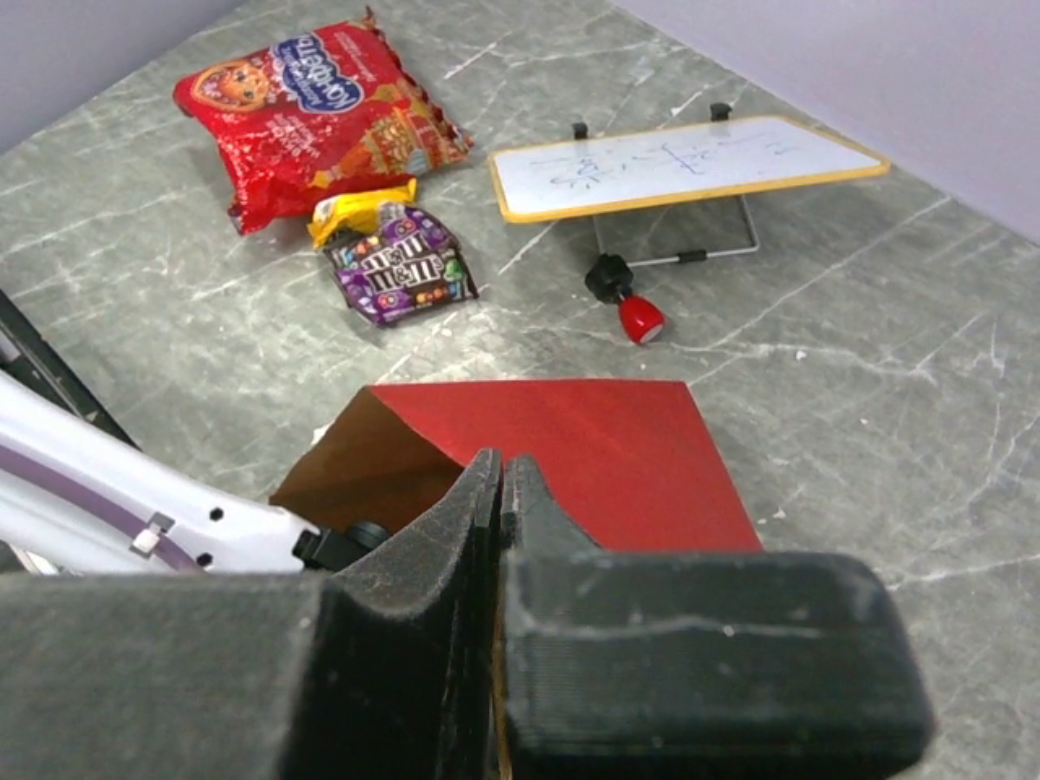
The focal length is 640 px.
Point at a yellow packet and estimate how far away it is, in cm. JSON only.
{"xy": [355, 210], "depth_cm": 58.3}
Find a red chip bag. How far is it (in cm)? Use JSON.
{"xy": [316, 117], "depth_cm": 59.5}
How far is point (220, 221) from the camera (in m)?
0.633
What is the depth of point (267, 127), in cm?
58.2
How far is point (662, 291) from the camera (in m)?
0.593
